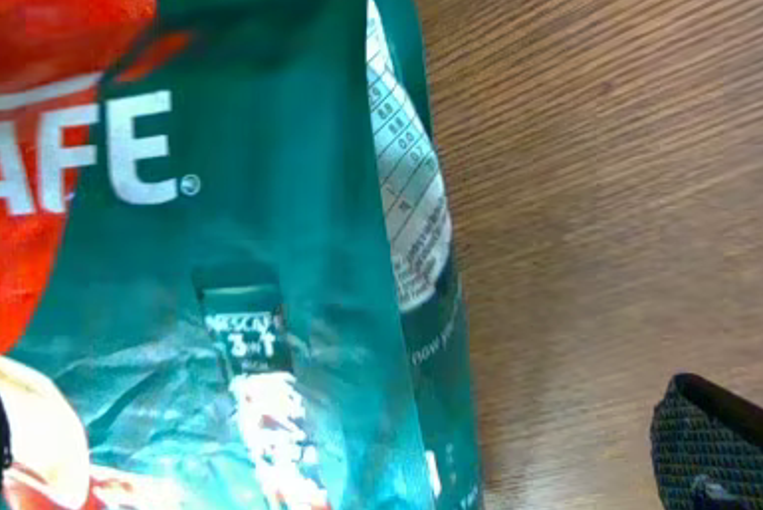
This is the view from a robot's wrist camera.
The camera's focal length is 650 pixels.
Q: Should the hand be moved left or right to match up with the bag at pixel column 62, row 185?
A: left
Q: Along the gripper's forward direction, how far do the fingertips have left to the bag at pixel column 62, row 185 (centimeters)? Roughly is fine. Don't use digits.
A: four centimetres
